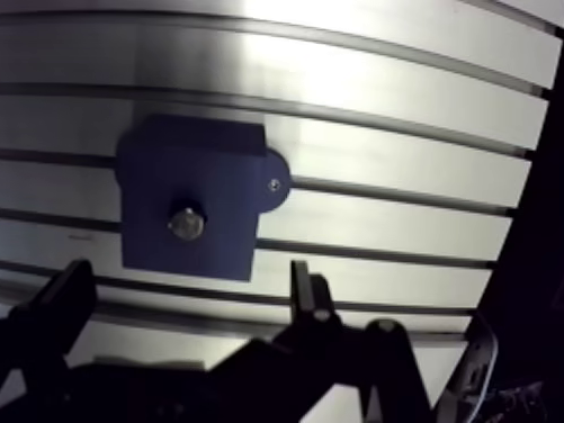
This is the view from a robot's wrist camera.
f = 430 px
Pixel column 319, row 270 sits 33 cm from the camera.
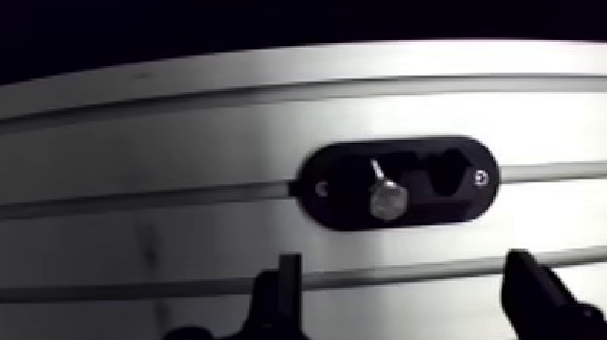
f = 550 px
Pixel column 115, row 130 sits 29 cm from the camera.
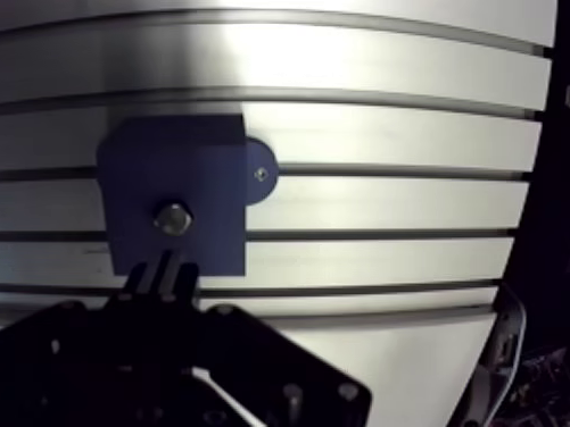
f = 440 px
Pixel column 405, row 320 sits 35 cm from the camera.
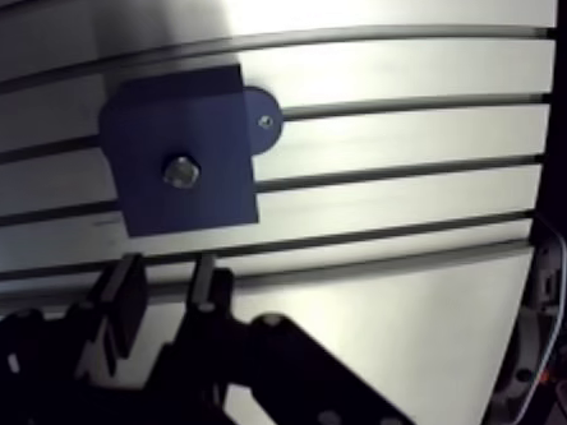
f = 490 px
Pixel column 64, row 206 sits 33 cm from the camera.
